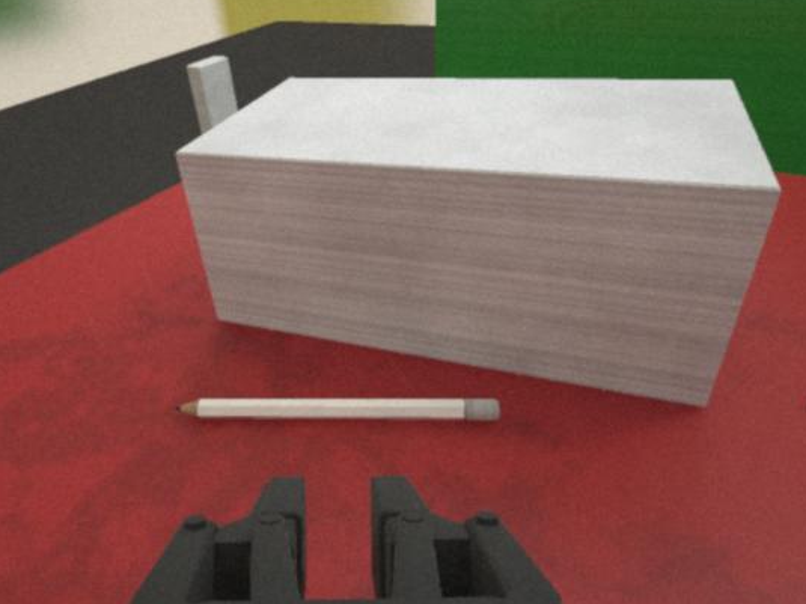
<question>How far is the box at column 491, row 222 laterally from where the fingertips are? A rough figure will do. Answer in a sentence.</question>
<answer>To be in line with the box at column 491, row 222, the fingertips should slide 6 cm right.</answer>
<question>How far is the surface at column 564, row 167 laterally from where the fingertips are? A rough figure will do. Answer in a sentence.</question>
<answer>To be in line with the surface at column 564, row 167, the fingertips should slide 8 cm right.</answer>
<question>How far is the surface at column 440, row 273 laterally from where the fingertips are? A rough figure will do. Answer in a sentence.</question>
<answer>To be in line with the surface at column 440, row 273, the fingertips should slide 4 cm right.</answer>
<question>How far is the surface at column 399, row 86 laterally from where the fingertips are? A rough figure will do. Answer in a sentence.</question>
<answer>To be in line with the surface at column 399, row 86, the fingertips should slide 3 cm right.</answer>
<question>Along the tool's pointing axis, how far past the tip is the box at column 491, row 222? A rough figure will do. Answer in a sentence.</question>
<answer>The box at column 491, row 222 lies ahead of the gripper tips, along the gripper axis, by 6 cm.</answer>
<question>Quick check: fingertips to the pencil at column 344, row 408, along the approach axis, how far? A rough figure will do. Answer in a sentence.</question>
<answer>Along where the gripper points, the separation between its tips and the pencil at column 344, row 408 is 8 cm.</answer>
